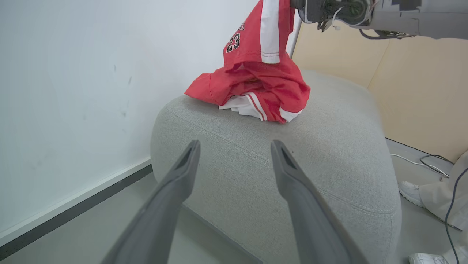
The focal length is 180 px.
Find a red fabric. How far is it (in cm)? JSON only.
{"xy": [273, 81], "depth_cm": 34.9}
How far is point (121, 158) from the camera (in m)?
0.537
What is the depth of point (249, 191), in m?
0.327
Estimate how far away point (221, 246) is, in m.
0.480
